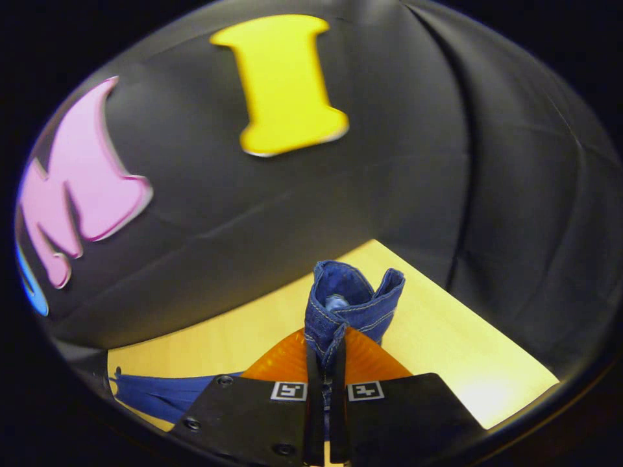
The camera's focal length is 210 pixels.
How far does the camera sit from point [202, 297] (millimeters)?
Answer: 384 mm
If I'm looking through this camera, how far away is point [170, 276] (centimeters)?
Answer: 32.9 cm
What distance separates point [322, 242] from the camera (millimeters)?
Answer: 419 mm
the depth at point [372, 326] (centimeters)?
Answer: 13.3 cm
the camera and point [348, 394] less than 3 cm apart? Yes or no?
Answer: no
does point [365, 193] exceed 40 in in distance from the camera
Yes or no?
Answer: no
